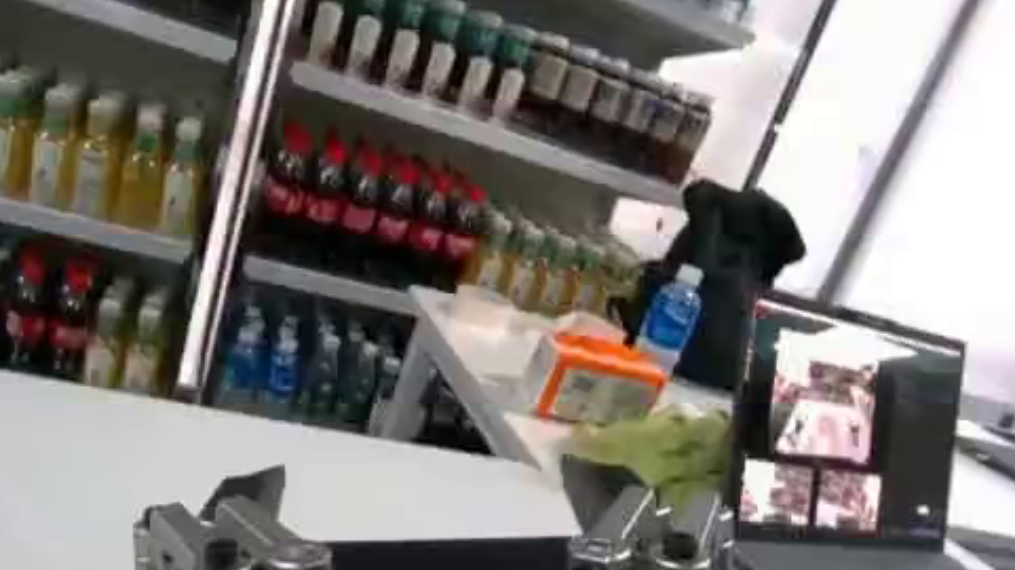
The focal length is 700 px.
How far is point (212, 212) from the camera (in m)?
1.143
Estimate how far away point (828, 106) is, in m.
2.183
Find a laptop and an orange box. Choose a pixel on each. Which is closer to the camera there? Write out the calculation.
Laptop: at (851, 378), depth ≈ 71.5 cm
Orange box: at (594, 383), depth ≈ 82.2 cm
Compare the depths: 71.5 < 82.2
Closer: laptop
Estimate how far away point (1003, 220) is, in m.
2.479
